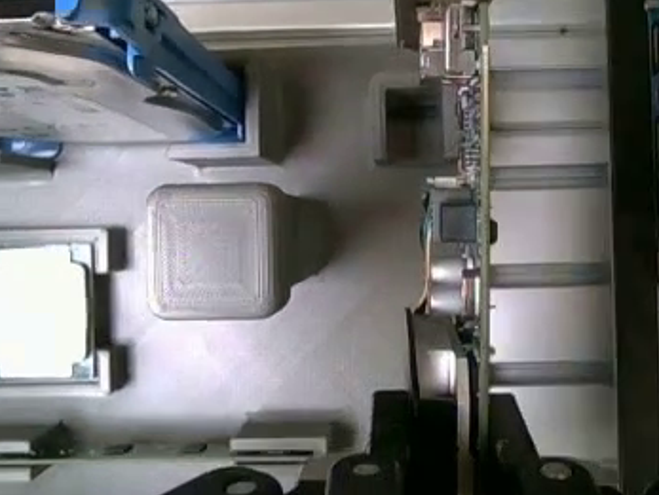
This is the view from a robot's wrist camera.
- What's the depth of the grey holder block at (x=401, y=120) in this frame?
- 284 millimeters
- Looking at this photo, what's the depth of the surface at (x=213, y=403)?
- 308 millimeters
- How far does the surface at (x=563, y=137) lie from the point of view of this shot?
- 296 millimeters
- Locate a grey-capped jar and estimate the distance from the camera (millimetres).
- not in this picture
